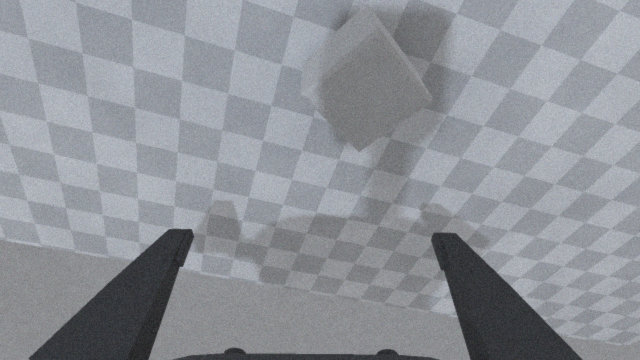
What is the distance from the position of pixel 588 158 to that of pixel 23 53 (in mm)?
246

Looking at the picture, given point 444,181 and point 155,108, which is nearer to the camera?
point 155,108

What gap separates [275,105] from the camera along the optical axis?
143mm

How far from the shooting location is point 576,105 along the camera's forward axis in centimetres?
14.4

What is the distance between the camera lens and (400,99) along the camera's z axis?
0.356 ft

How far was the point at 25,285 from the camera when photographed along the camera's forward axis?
5.358 ft

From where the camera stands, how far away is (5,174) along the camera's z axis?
0.166m

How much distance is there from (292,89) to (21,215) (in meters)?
0.167

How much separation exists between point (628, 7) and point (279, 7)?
0.123m

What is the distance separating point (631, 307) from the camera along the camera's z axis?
0.249 m

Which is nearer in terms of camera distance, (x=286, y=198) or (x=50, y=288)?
(x=286, y=198)

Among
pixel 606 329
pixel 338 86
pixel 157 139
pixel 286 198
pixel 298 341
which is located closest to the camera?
pixel 338 86

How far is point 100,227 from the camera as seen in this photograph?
0.191 m

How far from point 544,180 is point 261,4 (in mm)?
156

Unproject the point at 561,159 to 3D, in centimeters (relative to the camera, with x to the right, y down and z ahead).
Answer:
(11.5, -1.0, 16.2)

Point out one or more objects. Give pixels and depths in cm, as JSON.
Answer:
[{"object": "cube", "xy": [362, 81], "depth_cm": 10.5}]

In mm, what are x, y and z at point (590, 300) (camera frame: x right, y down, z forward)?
(193, 86, 242)

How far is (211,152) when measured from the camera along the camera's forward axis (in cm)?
15.9
